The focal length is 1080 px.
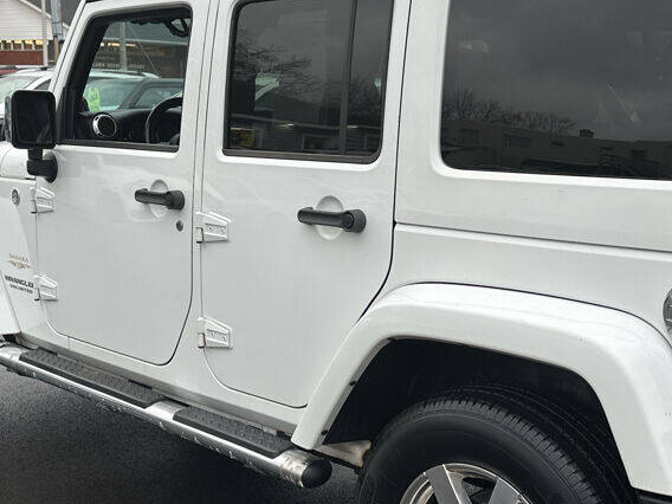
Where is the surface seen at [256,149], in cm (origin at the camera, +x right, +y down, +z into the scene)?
(-25, -32, 340)

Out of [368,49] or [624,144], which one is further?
[368,49]

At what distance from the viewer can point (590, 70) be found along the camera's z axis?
257 centimetres

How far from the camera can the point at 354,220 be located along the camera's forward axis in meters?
3.02

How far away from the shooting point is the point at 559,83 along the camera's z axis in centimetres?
263

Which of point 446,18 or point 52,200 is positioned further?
point 52,200

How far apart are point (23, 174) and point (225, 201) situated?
134 centimetres

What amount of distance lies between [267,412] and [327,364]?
13.7 inches

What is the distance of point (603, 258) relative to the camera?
2.50 m

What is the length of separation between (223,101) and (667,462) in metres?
1.86

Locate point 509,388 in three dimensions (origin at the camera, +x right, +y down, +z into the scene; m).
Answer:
(0.44, 0.35, 2.74)

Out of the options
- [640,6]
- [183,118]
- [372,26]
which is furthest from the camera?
[183,118]

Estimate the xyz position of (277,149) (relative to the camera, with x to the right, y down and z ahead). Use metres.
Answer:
(-0.18, -0.31, 3.34)

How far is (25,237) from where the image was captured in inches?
175

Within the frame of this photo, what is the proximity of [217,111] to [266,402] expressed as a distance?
3.11 ft

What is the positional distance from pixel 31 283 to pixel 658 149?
2.83 meters

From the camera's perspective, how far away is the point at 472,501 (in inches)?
112

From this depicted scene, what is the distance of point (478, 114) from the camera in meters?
2.80

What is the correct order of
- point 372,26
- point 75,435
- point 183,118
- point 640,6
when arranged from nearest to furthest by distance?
point 640,6 → point 372,26 → point 183,118 → point 75,435

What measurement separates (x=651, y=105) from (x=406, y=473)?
1145 mm

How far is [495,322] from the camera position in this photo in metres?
2.59

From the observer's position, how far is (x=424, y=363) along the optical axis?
3081mm

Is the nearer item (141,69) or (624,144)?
(624,144)
